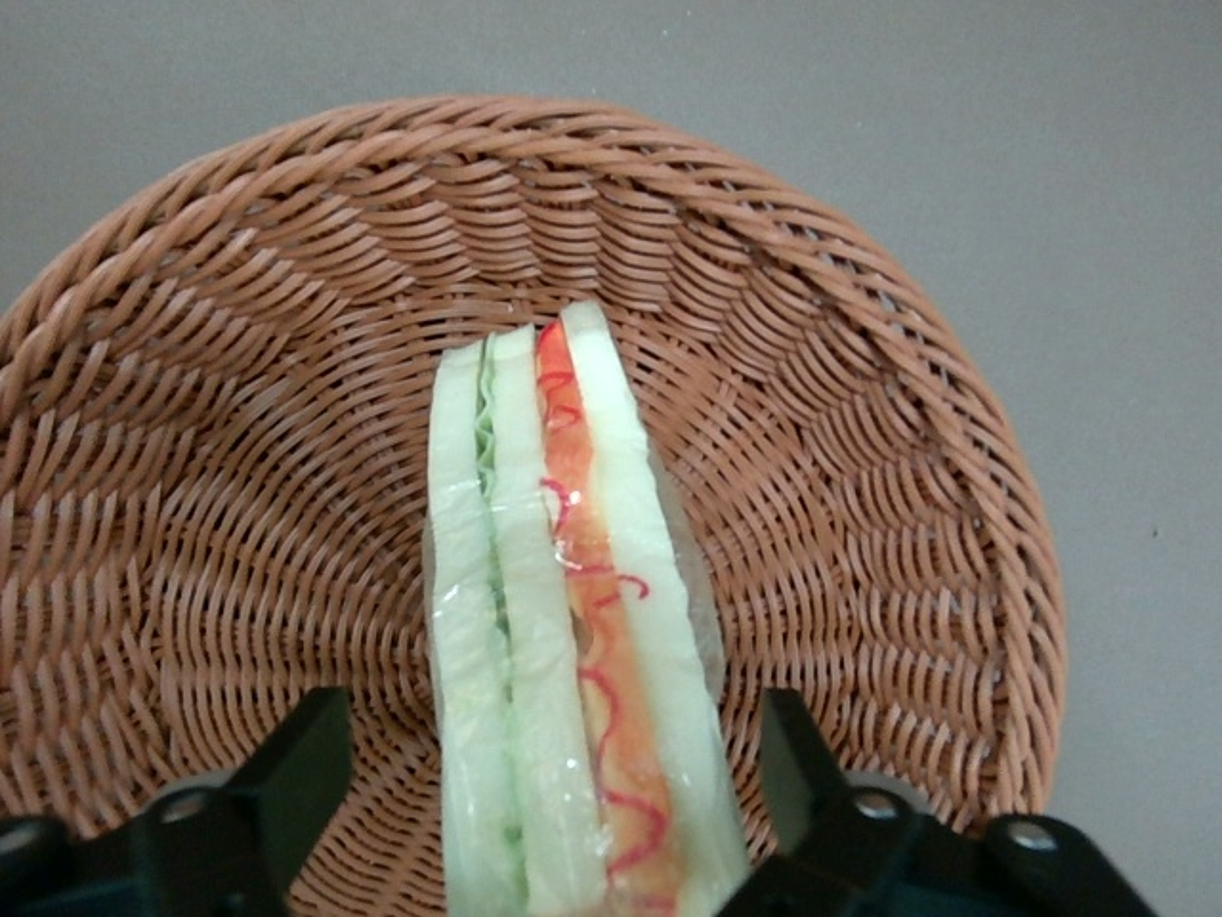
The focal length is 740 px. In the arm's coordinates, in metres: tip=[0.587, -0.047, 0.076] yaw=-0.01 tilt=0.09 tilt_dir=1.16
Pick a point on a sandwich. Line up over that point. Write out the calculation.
Sandwich: at (564, 650)
Spot straight below the gripper: (561, 705)
Gap right in the image: about 0.002 m
Gap up in the image: about 0.022 m
Image right, in the arm's axes = (cos(yaw), sin(yaw)) = (cos(-0.01), sin(-0.01)) = (1.000, -0.010)
Image up, in the arm's axes = (-sin(yaw), cos(yaw)) = (0.010, 1.000)
Move = gap right * image right + gap up * image up = 0.002 * (1.000, -0.010) + 0.022 * (0.010, 1.000) = (0.002, 0.022) m
Target = tip + move = (0.587, -0.047) + (0.002, 0.022) = (0.589, -0.025) m
Length of the move = sqrt(0.002^2 + 0.022^2) = 0.022 m
Lined up before the move (within 0.02 m)? 0.022 >= 0.02, so no
